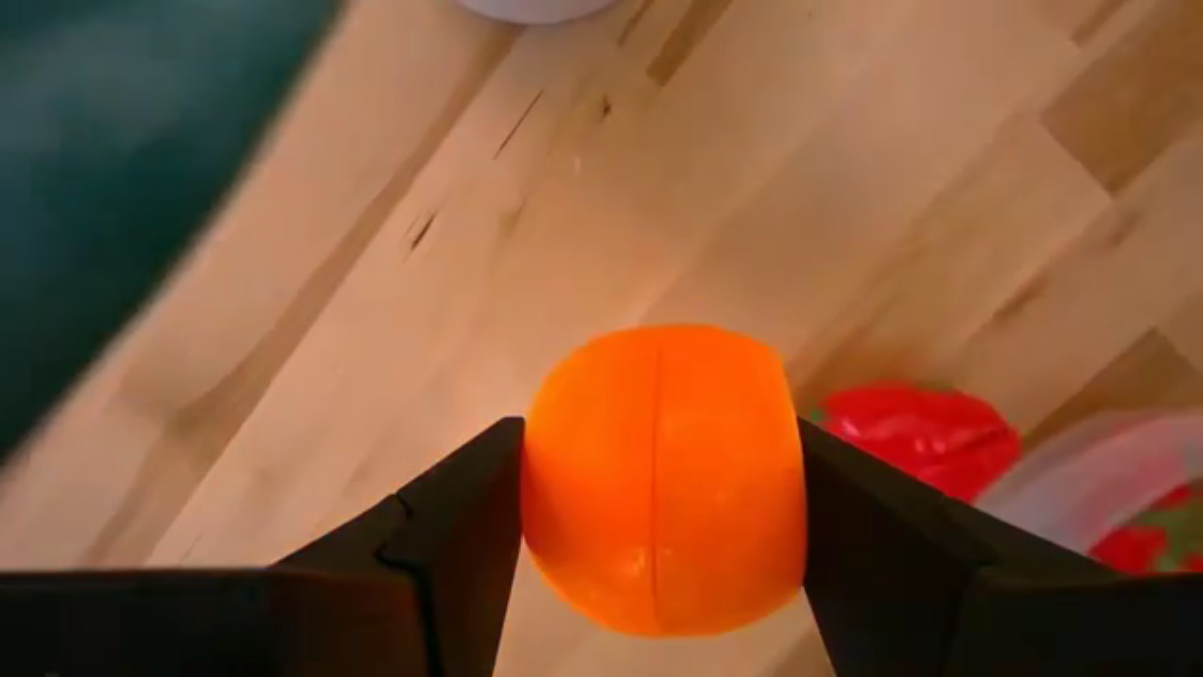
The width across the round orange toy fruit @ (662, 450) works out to 4.2 centimeters.
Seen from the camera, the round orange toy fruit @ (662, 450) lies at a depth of 8.4 centimeters.
